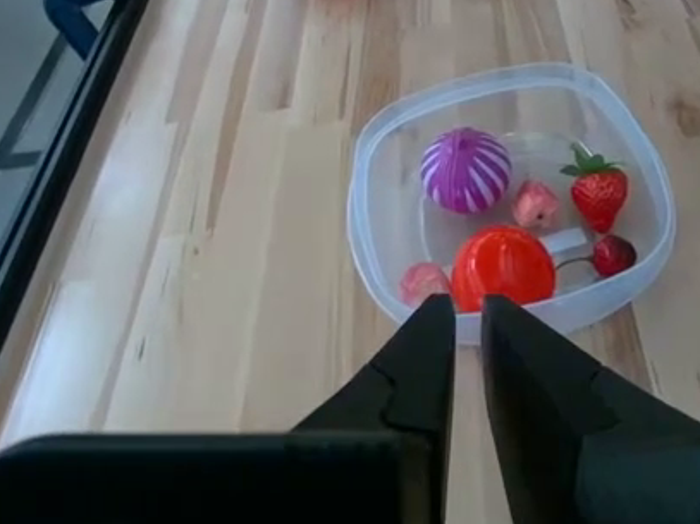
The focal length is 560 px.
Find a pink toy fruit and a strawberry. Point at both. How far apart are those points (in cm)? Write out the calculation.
Pink toy fruit: pixel (534, 203), depth ≈ 33.0 cm
Strawberry: pixel (599, 189), depth ≈ 32.0 cm
Gap across the image ≈ 3.7 cm
Depth gap = 33.0 - 32.0 = 1.0 cm
Total distance = √(gap across the image² + depth gap²) = √(3.7² + 1.0²) = 3.8 cm
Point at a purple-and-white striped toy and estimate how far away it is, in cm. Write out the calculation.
Location: (465, 162)
Edges: (422, 170), (509, 170)
Apparent size = 509 - 422 = 87 px
Physical size ≈ 5.3 cm
Depth = focal length · physical size / apparent size = 560 · 5.3 / 87 = 34.1 cm
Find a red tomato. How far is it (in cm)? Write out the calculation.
Location: (503, 262)
Edges: (453, 273), (551, 259)
Apparent size = √((551 - 453)² + (273 - 259)²) = 99 px
Physical size ≈ 5.3 cm
Depth = focal length · physical size / apparent size = 560 · 5.3 / 99 = 30.0 cm
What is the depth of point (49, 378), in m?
0.35
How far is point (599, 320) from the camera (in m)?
0.30
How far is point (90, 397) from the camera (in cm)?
33.8
